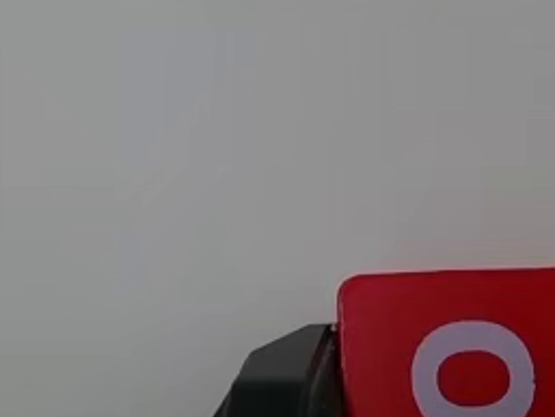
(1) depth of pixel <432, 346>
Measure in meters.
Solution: Close to 0.091 meters.
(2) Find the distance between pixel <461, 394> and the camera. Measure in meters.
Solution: It's about 0.089 meters away.
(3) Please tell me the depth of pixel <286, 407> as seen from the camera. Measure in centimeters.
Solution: Depth: 7.5 centimeters.
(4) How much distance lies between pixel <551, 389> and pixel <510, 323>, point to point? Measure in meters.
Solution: 0.008 meters
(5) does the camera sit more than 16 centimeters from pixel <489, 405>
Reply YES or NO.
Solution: NO
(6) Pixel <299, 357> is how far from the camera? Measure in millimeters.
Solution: Close to 85 millimeters.
